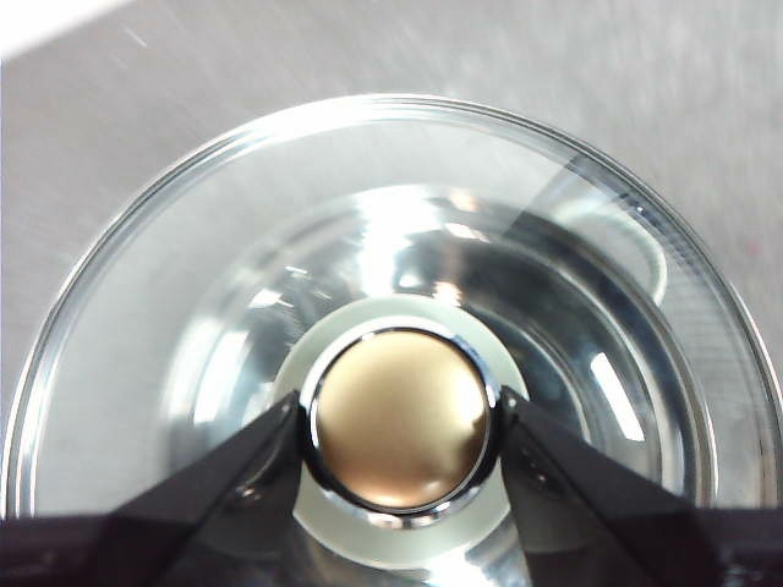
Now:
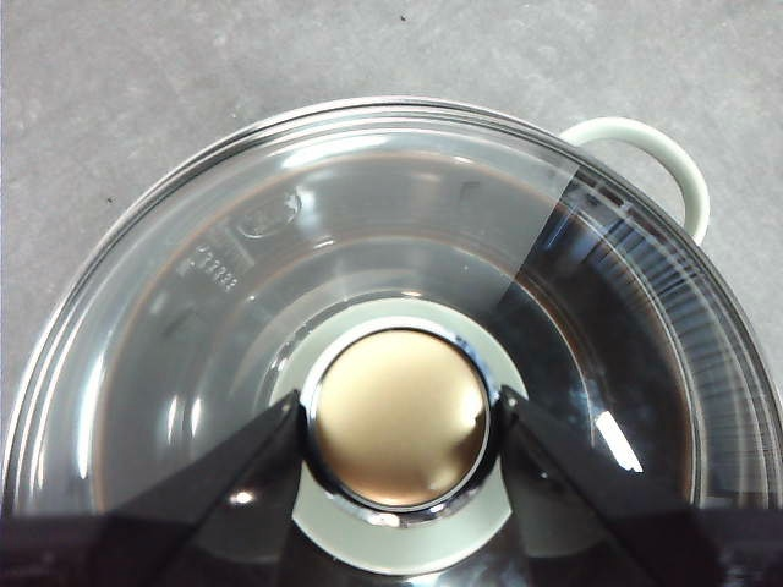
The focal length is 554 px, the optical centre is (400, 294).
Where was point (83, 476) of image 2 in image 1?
hidden
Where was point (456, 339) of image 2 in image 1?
moved
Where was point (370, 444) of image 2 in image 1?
moved
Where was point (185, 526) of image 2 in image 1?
on the gripper
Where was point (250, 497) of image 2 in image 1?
moved
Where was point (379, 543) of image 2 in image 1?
moved
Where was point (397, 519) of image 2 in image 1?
moved
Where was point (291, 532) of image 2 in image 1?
moved
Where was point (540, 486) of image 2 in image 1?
on the gripper
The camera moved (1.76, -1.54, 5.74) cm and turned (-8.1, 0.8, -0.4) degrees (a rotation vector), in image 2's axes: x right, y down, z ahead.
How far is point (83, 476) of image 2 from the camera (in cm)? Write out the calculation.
Match in image 1: hidden, so can't triangulate
Depth by eye ≈ 14.8 cm
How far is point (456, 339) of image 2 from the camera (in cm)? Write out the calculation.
Match in image 1: it moved, so can't triangulate
Depth by eye ≈ 11.8 cm
